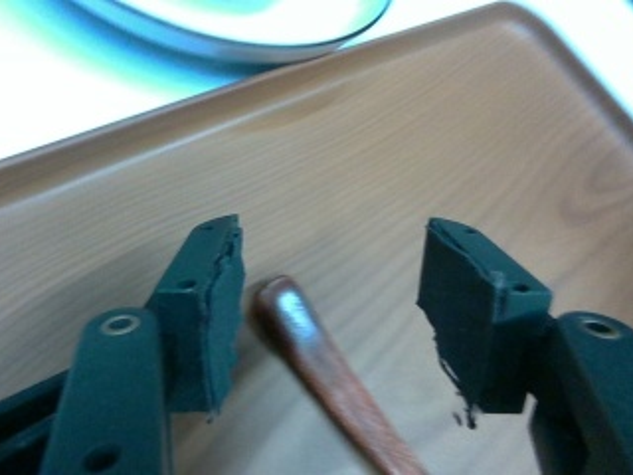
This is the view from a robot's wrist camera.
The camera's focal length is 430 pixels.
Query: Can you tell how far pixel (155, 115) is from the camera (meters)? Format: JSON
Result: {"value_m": 0.138}
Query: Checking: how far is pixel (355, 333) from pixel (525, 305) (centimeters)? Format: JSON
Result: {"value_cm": 7.9}
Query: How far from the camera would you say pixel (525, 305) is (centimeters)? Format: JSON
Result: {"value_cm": 7.5}
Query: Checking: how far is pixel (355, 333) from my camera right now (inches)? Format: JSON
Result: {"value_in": 5.8}
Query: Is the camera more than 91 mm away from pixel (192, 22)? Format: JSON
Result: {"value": true}
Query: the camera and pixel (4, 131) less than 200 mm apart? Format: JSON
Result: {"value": true}
